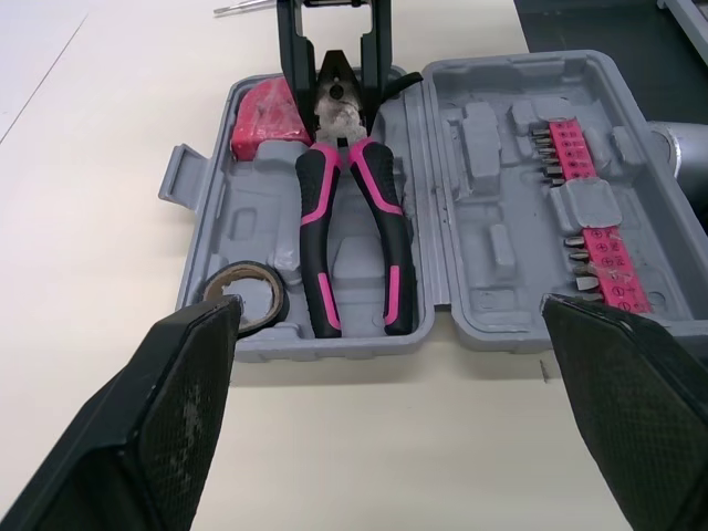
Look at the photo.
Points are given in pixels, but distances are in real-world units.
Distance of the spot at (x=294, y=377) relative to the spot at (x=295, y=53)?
161 mm
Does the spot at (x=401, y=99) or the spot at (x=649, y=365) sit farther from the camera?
The spot at (x=401, y=99)
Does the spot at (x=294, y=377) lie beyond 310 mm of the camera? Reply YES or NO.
NO
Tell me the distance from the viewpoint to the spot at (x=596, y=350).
79 mm
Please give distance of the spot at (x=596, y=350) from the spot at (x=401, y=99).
234 mm
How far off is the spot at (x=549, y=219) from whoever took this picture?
226 mm
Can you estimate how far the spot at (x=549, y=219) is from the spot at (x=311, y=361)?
142 mm
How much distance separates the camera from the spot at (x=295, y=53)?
218 mm
